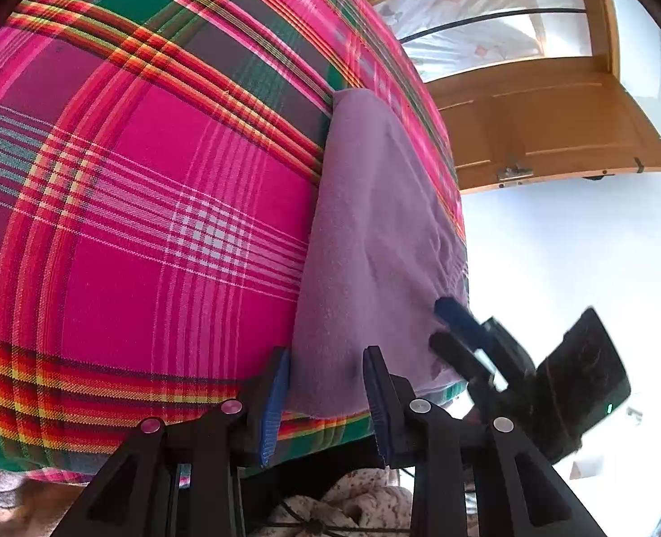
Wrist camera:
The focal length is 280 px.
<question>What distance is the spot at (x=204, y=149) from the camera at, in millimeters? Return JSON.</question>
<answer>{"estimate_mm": 98}</answer>
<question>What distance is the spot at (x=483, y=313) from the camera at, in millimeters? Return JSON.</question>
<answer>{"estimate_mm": 1180}</answer>
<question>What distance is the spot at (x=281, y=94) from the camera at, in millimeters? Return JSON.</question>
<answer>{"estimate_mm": 139}</answer>
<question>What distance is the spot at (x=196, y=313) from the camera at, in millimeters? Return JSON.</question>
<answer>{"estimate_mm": 90}</answer>
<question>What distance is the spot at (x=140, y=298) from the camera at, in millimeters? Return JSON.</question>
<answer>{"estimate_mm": 73}</answer>
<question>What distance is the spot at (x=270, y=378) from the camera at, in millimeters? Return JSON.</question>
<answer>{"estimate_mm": 93}</answer>
